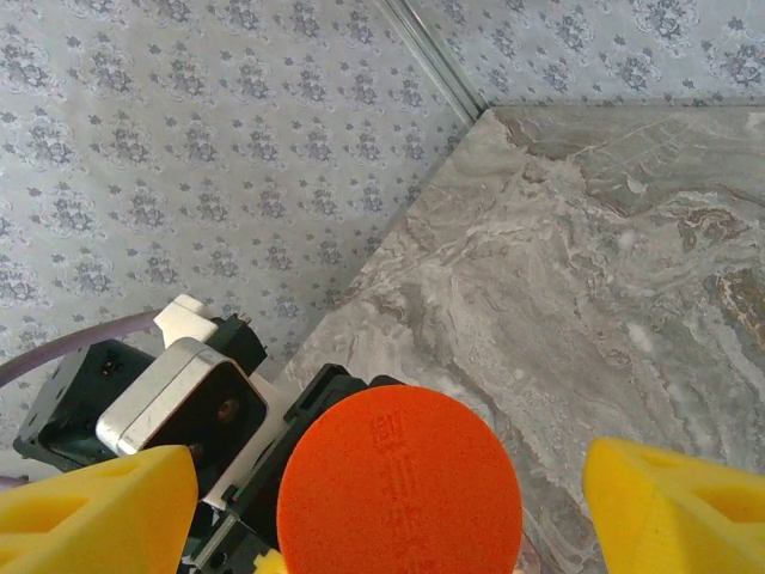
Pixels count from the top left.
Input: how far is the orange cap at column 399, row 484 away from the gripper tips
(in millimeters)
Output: 4 millimeters
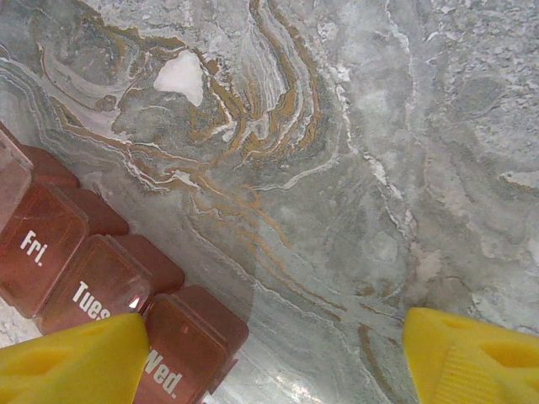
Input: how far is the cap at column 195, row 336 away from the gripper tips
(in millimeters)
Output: 22 millimeters
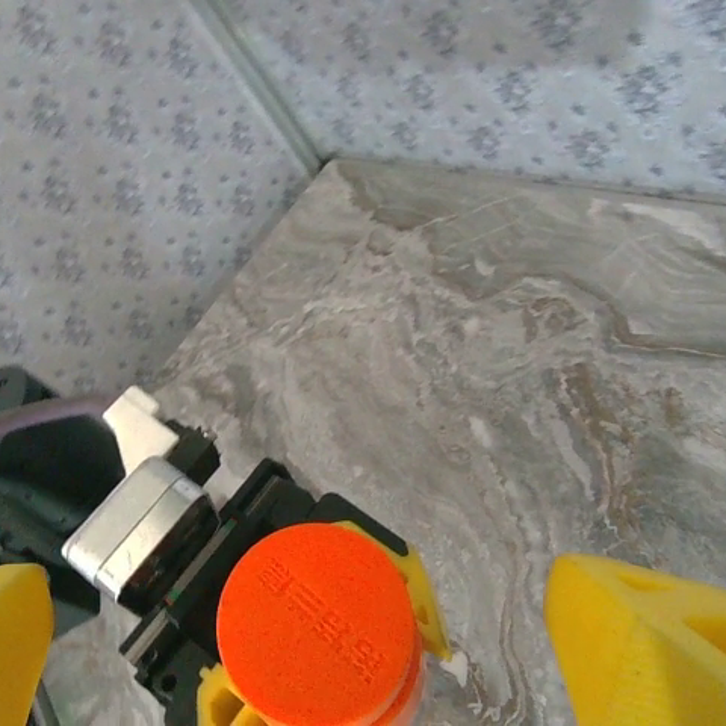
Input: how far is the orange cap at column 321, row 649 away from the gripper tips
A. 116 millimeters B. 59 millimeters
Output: B
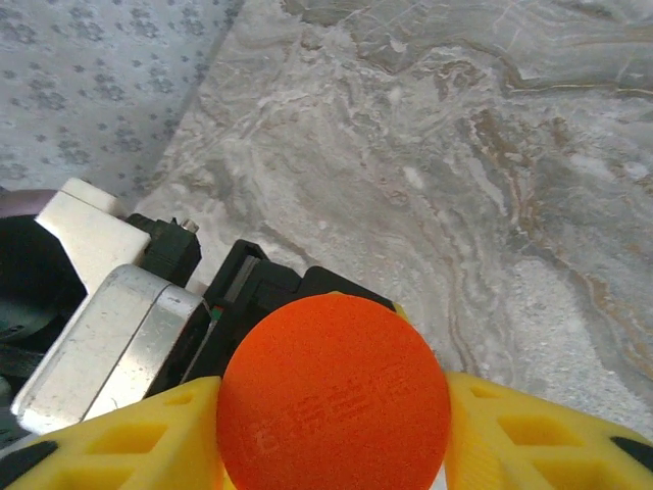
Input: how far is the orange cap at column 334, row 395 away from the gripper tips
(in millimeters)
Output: 13 millimeters
